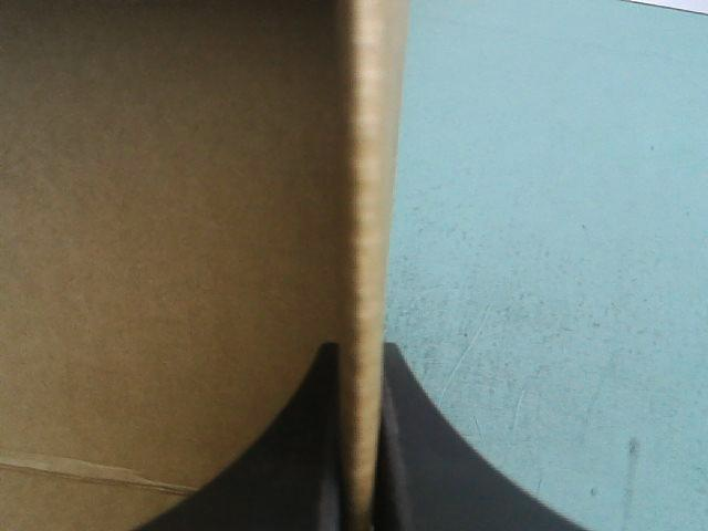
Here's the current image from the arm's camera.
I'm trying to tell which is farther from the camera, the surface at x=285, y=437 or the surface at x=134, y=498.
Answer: surface at x=134, y=498
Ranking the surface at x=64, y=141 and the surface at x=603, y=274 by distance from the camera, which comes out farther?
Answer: surface at x=603, y=274
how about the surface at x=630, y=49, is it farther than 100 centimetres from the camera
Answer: No.
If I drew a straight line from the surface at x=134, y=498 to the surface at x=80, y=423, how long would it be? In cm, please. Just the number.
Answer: 3
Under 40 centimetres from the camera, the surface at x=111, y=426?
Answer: Yes.
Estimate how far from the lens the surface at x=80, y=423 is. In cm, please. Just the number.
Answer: 19
